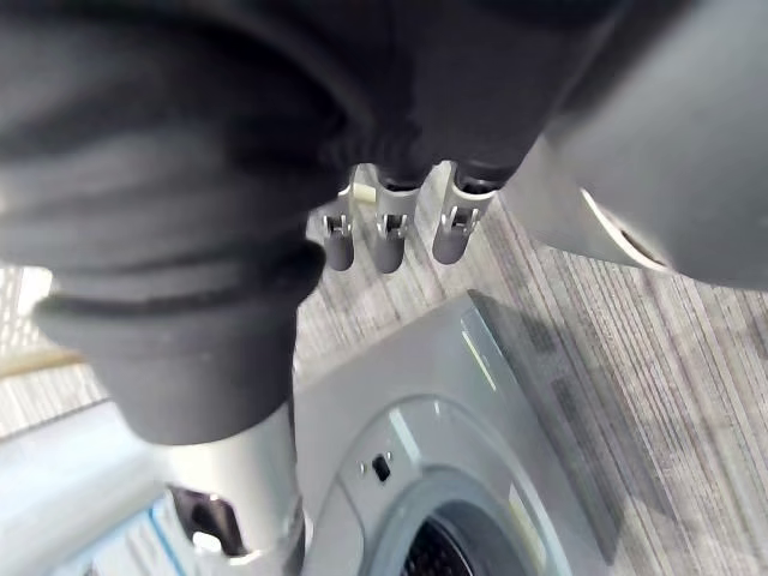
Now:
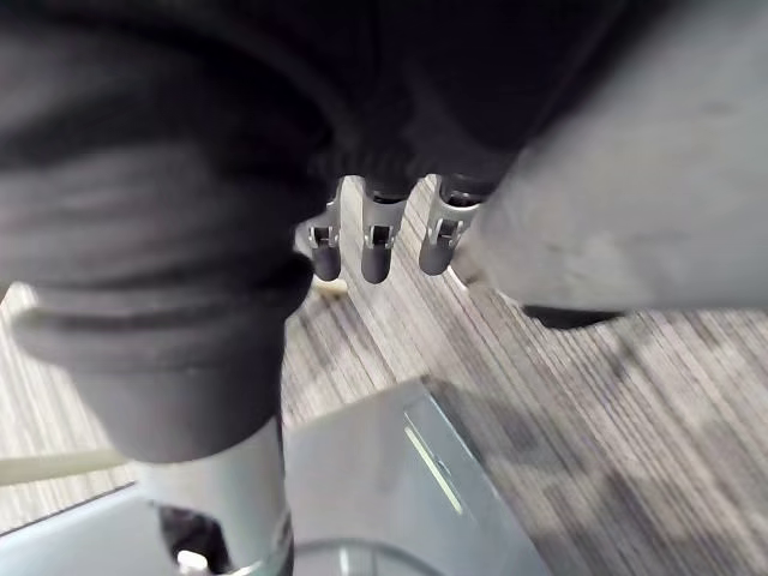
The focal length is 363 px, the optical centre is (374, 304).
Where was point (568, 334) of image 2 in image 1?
[601, 264]
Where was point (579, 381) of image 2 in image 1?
[601, 303]
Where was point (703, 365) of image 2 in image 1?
[700, 301]
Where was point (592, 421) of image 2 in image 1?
[603, 335]
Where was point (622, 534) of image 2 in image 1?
[606, 415]
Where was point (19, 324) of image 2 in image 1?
moved
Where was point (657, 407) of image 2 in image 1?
[656, 329]
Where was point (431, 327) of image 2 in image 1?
[483, 250]
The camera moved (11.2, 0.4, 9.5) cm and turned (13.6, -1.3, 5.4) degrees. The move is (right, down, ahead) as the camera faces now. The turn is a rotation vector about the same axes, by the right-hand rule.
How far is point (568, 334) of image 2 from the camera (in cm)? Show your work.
In image 1: (601, 264)
Lens distortion: small
Corrected for the turn = (601, 264) rotated by (-13.6, 1.3, -5.4) degrees = (611, 329)
Shift in x = 611 - 568 = 43 px
Pixels from centre = 611 - 374 = 237 px
Depth = (focal length * move right - pixels from centre * move ahead) / shift = (363 * 11.2 - 237 * 9.5) / 43 = (4065.6 - 2251.5) / 43 = 1814.1 / 43 = 42.2 cm
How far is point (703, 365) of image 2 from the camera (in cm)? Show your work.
In image 1: (700, 301)
Lens distortion: small
Corrected for the turn = (700, 301) rotated by (-13.6, 1.3, -5.4) degrees = (723, 357)
Shift in x = 723 - 703 = 20 px
Pixels from centre = 723 - 374 = 349 px
Depth = (focal length * move right - pixels from centre * move ahead) / shift = (363 * 11.2 - 349 * 9.5) / 20 = (4065.6 - 3315.5) / 20 = 750.1 / 20 = 37.5 cm
